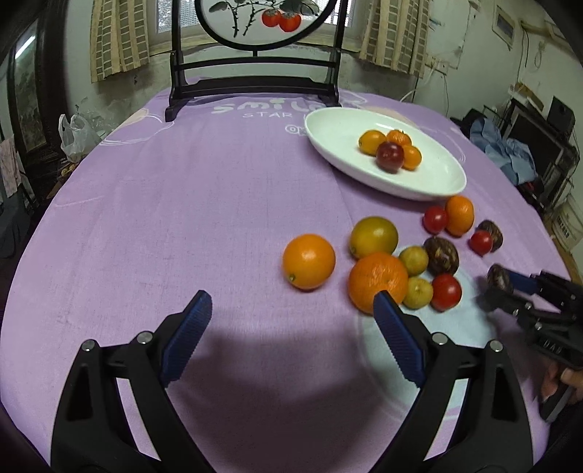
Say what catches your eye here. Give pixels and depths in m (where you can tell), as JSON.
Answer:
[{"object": "plastic bag", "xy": [74, 135]}, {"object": "black wooden stand", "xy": [255, 87], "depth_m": 0.404}]

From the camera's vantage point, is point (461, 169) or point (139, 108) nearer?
point (461, 169)

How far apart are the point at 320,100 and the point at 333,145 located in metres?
0.234

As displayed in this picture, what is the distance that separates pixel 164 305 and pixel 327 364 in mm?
120

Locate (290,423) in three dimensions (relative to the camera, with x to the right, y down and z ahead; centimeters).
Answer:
(0.0, 11.4, 9.6)

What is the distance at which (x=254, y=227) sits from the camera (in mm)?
193

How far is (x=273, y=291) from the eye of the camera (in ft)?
0.512

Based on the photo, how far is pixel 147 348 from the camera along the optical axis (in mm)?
61

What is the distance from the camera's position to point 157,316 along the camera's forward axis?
13.1cm

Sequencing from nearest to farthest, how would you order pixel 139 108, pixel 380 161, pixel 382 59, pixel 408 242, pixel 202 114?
1. pixel 408 242
2. pixel 380 161
3. pixel 202 114
4. pixel 382 59
5. pixel 139 108

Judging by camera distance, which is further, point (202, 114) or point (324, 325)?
point (202, 114)

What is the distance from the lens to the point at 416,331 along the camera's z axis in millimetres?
74

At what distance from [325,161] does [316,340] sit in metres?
0.212

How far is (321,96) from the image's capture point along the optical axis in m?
0.451

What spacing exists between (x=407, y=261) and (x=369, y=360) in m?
0.086

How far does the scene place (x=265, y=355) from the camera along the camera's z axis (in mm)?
125

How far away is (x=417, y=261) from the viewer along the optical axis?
16.2cm

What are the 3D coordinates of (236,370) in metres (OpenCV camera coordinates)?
(-0.034, 0.086, 0.117)
